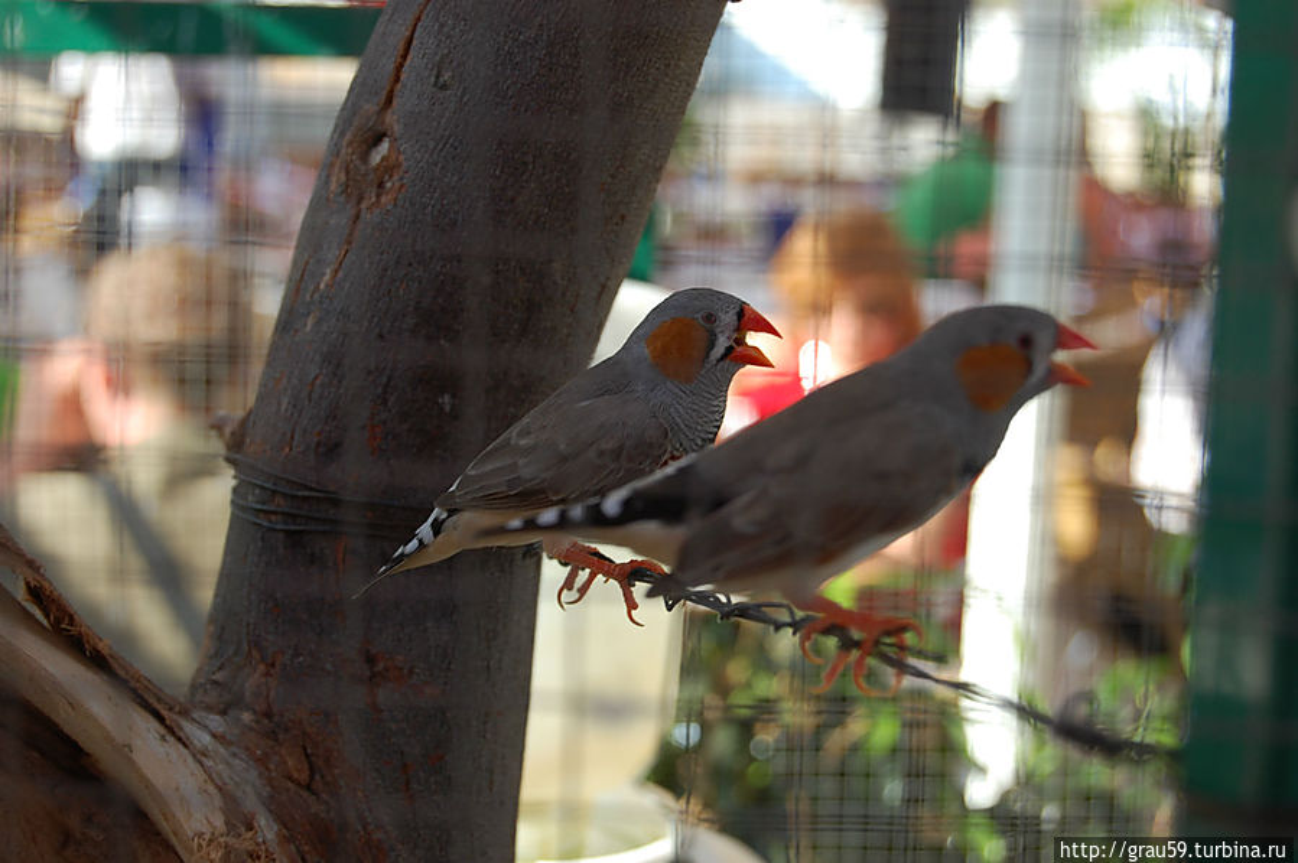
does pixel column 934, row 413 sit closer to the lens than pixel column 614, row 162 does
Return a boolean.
true
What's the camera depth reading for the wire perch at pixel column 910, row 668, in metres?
0.338
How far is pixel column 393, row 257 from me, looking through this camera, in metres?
0.426
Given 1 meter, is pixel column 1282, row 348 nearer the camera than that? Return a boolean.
true
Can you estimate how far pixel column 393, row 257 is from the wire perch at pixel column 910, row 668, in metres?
0.165
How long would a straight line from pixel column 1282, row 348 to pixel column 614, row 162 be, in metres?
0.186
